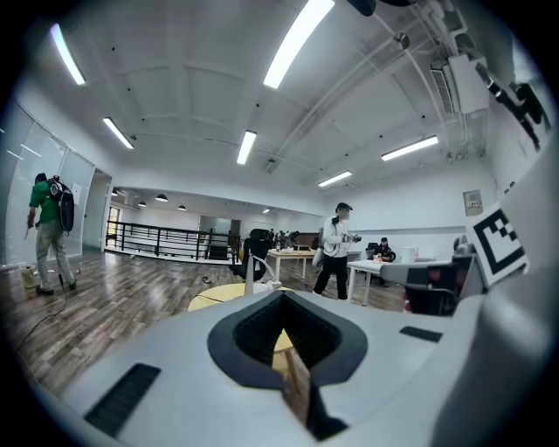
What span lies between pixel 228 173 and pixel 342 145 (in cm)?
355.5

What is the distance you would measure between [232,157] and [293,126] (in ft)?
7.631

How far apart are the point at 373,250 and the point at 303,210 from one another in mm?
2900

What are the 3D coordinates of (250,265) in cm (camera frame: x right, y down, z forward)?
(-13.7, 18.1, 55.6)

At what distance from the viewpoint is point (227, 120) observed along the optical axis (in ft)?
8.472

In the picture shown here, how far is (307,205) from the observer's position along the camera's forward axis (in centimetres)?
530.8

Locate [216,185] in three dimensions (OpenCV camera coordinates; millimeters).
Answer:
(-2117, -1275, 3934)

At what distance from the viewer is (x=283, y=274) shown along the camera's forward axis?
3.660 metres

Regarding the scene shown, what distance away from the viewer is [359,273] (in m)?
3.861

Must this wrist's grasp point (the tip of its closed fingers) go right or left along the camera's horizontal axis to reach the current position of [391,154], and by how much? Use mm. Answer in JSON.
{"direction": "right", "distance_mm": 2198}

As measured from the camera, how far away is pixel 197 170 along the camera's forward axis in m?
3.662

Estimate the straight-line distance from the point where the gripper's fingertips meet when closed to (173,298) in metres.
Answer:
2.350

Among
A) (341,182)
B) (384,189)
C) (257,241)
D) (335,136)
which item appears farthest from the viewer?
(341,182)

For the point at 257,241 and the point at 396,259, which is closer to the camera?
the point at 257,241

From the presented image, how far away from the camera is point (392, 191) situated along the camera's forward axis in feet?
10.676

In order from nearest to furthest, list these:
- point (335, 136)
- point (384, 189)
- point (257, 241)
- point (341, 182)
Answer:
point (257, 241)
point (335, 136)
point (384, 189)
point (341, 182)

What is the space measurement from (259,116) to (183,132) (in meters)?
2.316

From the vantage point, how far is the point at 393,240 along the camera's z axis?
10.392 ft

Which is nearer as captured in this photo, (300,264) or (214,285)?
(214,285)

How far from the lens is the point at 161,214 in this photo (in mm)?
4711

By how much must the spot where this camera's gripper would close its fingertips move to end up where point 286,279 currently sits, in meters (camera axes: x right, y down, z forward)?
(0.107, 1.356, 3.113)

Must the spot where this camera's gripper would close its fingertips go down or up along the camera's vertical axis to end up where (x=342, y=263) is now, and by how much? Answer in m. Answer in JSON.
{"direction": "down", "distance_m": 0.592}

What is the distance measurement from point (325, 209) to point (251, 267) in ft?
18.156

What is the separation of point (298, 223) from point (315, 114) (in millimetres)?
5094

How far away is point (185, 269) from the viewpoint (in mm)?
2848

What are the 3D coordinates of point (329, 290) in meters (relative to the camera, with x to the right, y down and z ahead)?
(1.042, 1.423, 2.598)

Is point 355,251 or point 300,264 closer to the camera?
point 355,251
